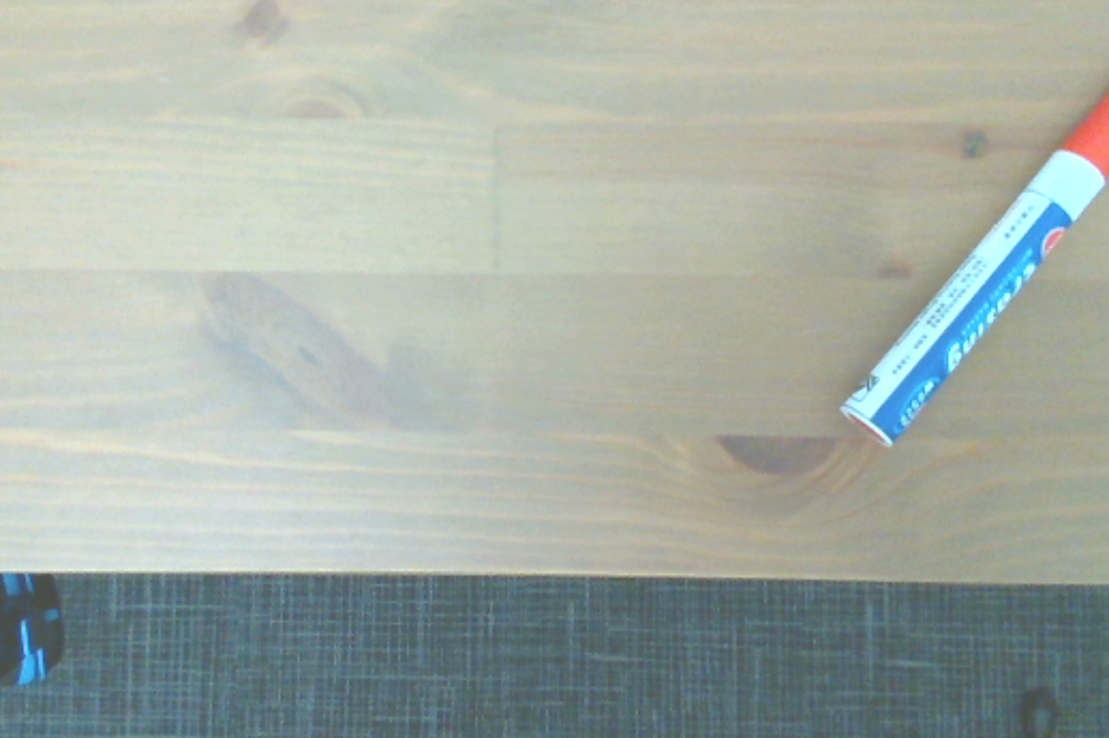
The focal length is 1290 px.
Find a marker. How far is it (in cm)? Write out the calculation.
Location: (973, 300)
Edge pixels: (996, 226), (1039, 261)
Apparent size = √((1039 − 996)² + (261 − 226)²) = 55 px
True size ≈ 1.5 cm
Distance = focal length × true size / apparent size = 1290 × 1.5 / 55 = 35.2 cm
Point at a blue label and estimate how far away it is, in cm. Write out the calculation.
Location: (1020, 266)
Edge pixels: (882, 429), (1064, 212)
Apparent size = √((1064 − 882)² + (429 − 212)²) = 283 px
True size ≈ 7.9 cm
Distance = focal length × true size / apparent size = 1290 × 7.9 / 283 = 36.0 cm
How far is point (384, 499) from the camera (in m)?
0.367
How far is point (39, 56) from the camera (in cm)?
37.7
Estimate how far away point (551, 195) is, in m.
0.372
